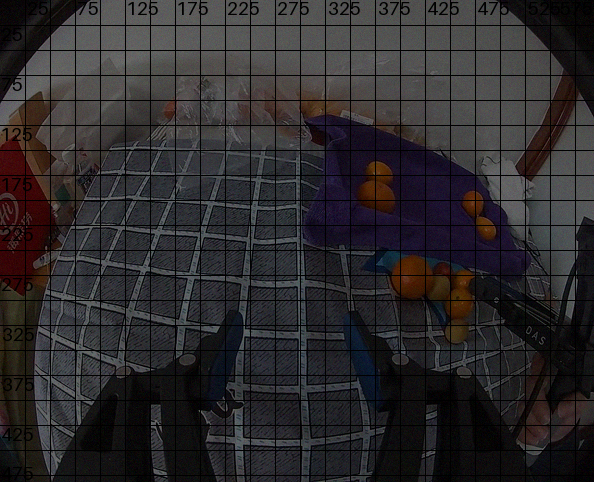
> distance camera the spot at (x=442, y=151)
34.1 cm
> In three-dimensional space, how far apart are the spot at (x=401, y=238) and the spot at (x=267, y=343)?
15.2 cm
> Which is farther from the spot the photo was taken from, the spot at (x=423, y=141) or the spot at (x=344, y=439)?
The spot at (x=423, y=141)
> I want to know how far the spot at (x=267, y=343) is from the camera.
14.7 cm
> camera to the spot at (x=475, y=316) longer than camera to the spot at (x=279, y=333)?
Yes
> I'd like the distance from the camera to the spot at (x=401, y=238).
20.0 cm
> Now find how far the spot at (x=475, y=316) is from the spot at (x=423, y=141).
31.6 cm
